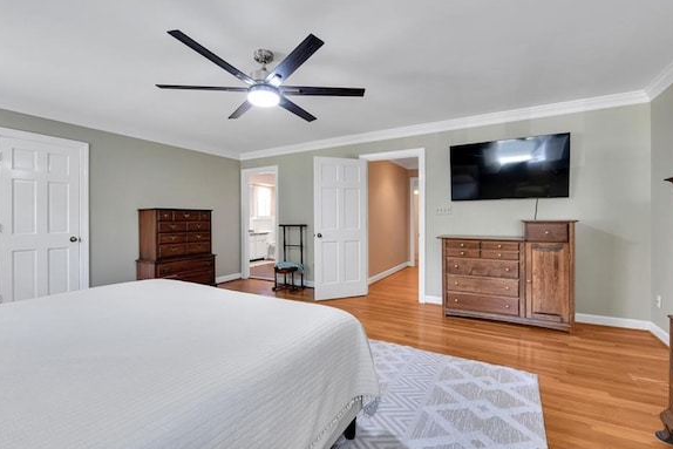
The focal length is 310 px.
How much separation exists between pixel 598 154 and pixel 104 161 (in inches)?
228

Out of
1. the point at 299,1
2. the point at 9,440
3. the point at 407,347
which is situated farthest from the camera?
the point at 407,347

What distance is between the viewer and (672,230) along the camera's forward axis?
2720mm

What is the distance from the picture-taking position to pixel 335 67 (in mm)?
2526

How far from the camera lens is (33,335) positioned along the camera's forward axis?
126cm

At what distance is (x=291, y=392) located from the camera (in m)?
1.08

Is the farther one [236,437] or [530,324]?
[530,324]

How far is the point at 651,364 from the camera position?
2484mm

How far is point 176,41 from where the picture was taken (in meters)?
2.13

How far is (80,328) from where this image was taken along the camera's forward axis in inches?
52.8

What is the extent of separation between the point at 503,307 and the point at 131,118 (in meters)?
4.85

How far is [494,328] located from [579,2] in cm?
277

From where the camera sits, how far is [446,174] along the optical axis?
161 inches

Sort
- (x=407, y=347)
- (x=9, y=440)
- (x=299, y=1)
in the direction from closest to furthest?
1. (x=9, y=440)
2. (x=299, y=1)
3. (x=407, y=347)

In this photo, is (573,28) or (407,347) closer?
(573,28)

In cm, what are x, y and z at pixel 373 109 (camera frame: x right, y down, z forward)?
(42, -132, 356)

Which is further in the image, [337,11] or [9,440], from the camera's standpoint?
[337,11]

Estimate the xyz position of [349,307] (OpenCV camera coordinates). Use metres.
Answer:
(0.17, 1.08, 4.06)

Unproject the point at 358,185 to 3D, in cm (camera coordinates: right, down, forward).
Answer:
(32, -58, 464)

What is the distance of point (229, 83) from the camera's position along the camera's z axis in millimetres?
2834

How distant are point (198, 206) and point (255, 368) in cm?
469

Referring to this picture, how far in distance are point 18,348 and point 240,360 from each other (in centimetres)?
85

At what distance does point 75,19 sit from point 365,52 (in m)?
1.88
